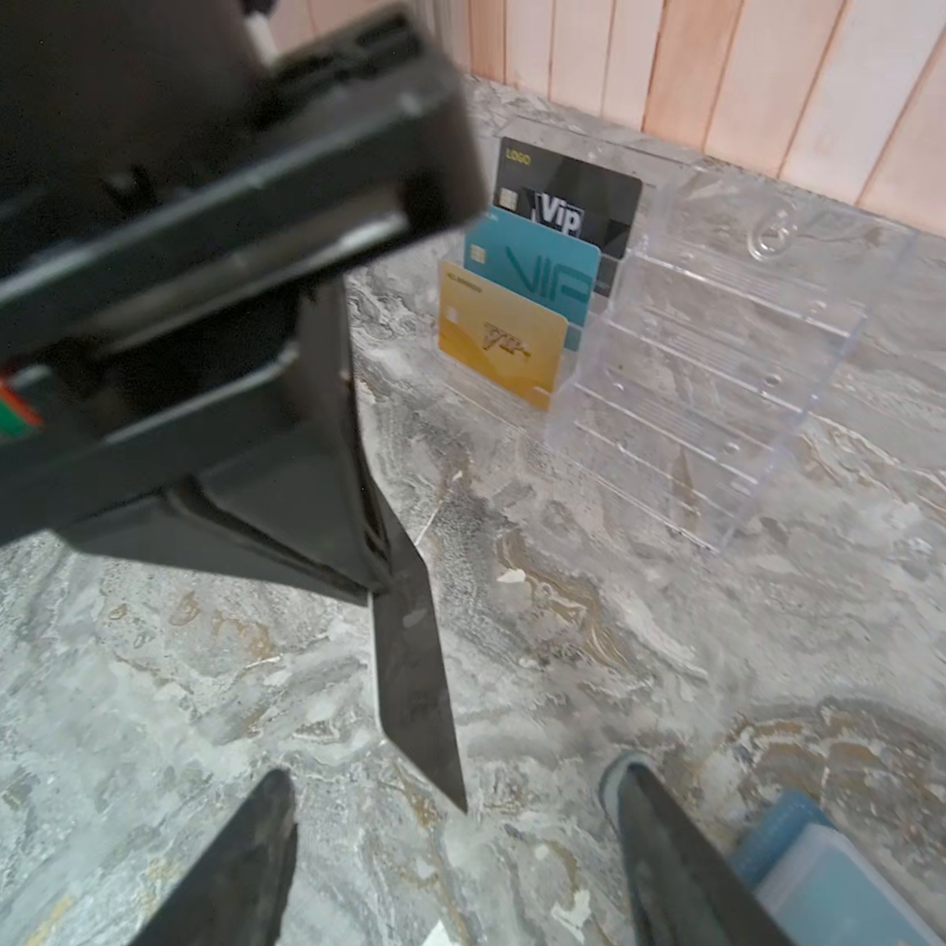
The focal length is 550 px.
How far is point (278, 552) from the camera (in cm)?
10.2
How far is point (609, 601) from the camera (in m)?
0.24
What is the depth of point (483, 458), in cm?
29.8
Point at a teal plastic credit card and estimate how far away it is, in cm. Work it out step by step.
Location: (521, 254)
Edges: (518, 294), (552, 229)
Span in pixels = √((552 − 518)² + (294 − 229)²) = 73 px
Physical span ≈ 3.7 cm
Depth = focal length × physical span ÷ span in pixels = 550 × 3.7 ÷ 73 = 27.9 cm
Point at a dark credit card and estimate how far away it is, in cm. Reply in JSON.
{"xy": [582, 199], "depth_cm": 27.6}
